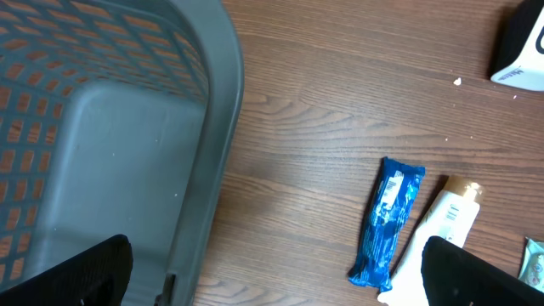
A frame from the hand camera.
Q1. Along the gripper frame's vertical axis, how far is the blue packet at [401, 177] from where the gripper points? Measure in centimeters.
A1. down by 12.6

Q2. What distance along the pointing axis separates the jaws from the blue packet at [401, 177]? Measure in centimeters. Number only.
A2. 26.1

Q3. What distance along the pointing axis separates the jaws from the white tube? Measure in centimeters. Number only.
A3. 22.5

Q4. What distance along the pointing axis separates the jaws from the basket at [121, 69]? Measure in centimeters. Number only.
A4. 27.4

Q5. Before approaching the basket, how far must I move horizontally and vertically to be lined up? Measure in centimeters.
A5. left by 18.4, up by 1.8

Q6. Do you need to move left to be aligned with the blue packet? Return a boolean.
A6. false

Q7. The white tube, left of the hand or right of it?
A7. right

